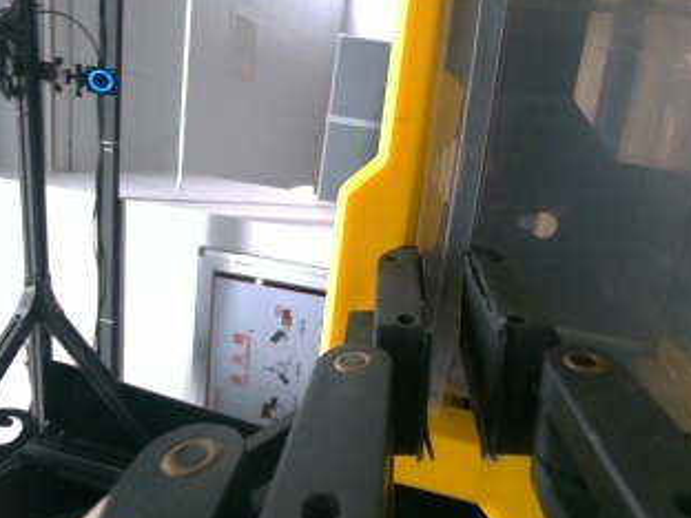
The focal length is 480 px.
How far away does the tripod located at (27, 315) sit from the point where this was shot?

That's 1.27m.

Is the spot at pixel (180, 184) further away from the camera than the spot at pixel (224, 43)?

no

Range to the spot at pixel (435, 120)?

0.08m, roughly.

